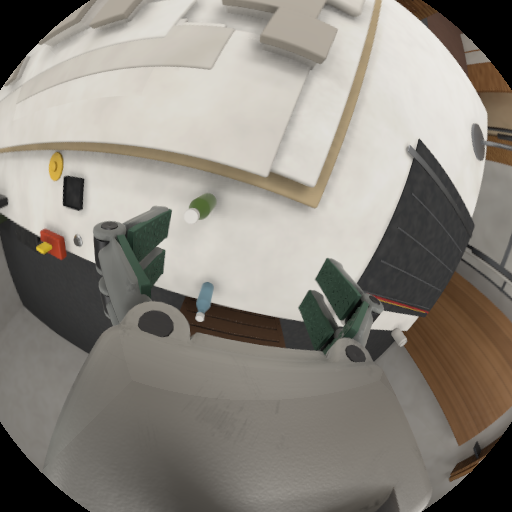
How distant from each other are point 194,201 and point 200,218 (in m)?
0.041

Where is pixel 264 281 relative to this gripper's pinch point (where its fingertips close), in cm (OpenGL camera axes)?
(3.8, -8.1, -50.0)

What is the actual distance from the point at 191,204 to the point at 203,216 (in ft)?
0.127

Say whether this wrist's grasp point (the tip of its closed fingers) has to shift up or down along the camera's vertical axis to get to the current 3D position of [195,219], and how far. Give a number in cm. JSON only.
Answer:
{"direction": "up", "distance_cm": 7.8}

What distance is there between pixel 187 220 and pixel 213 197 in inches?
6.25

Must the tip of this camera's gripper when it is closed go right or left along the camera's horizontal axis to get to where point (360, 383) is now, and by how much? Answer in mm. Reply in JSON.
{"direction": "right", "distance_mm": 35}

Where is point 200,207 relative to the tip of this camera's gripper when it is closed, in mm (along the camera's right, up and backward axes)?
(-109, 110, -241)

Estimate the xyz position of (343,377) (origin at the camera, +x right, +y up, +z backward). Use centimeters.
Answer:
(2.1, -3.0, -3.4)

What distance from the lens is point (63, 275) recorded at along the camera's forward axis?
4.644 ft

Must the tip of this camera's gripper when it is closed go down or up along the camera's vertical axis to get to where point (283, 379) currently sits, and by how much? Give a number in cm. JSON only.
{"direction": "down", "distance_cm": 1.8}

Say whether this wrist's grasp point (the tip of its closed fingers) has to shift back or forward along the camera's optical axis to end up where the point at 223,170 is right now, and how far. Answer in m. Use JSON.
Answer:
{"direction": "forward", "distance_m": 0.298}

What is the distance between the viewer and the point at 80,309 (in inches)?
65.48

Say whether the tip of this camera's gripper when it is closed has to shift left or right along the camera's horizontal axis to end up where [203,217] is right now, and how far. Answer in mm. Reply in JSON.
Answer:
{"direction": "left", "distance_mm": 109}

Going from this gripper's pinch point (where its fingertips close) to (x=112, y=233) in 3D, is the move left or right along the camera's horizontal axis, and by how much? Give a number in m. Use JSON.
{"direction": "left", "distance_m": 0.048}

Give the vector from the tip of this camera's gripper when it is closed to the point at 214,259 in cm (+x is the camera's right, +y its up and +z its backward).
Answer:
(-12.4, -0.4, -45.2)

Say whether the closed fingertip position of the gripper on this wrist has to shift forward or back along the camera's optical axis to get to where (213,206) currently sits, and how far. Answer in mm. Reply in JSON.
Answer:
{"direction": "forward", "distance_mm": 321}

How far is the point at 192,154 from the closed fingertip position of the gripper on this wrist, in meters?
0.344

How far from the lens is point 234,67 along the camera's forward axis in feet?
0.835

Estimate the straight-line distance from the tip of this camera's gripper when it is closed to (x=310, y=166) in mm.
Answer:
365

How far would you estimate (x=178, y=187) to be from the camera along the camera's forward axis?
1.547 feet
